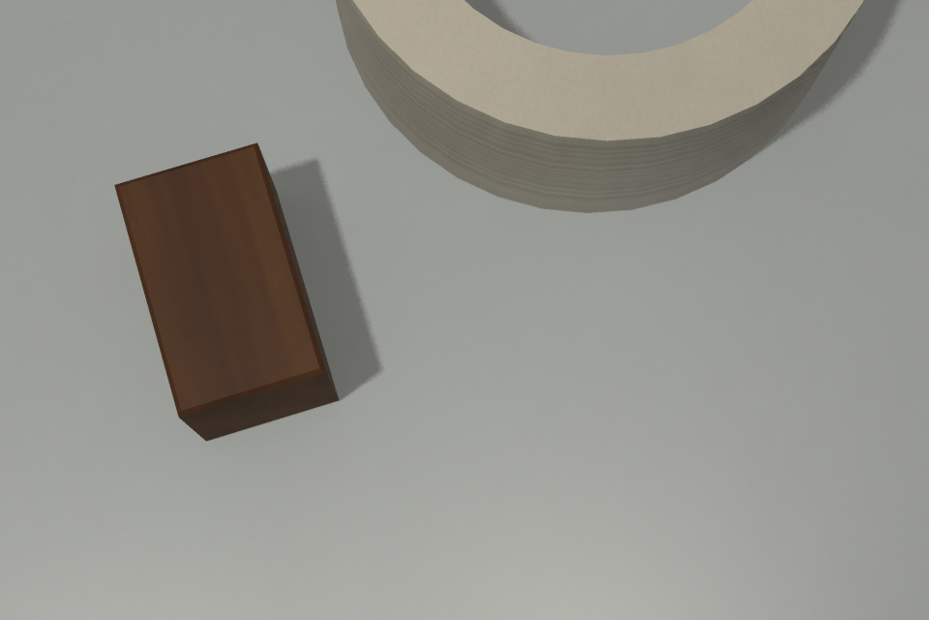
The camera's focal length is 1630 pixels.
[INFO] the block seen at (225,294) depth: 299mm
[INFO] measured depth of the point at (809,382): 331mm
[INFO] the block seen at (225,294) to the point at (122,13) dist: 83mm
[INFO] distance camera to the point at (746,160): 340mm
[INFO] the point at (920,285) depth: 335mm
[INFO] foreground pick, the point at (122,13) vs the point at (552,136): The point at (552,136)
